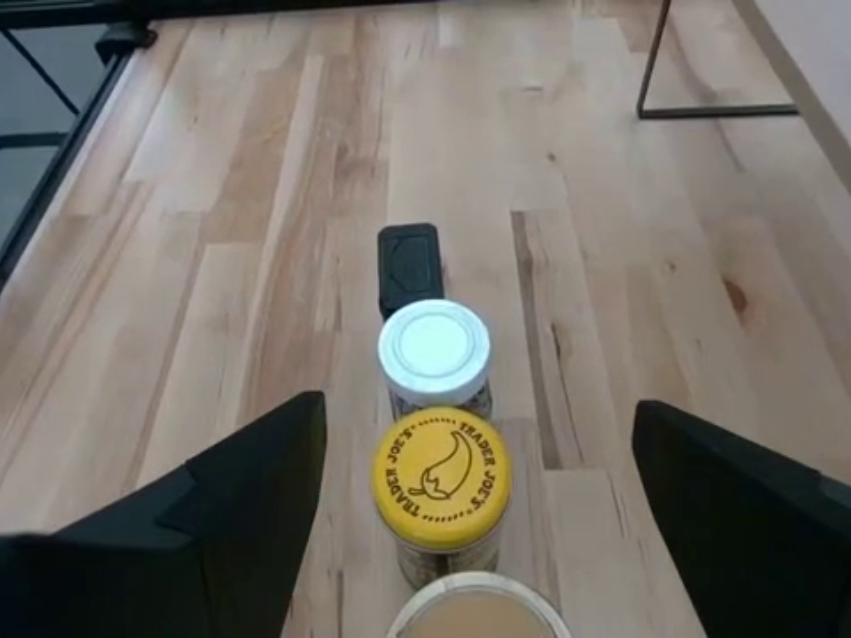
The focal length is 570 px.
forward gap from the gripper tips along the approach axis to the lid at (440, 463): 7.0 cm
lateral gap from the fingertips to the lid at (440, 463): 0.7 cm left
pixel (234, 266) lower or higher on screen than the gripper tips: higher
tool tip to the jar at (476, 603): 8.7 cm
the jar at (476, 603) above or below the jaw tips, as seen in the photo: below
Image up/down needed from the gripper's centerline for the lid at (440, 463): down
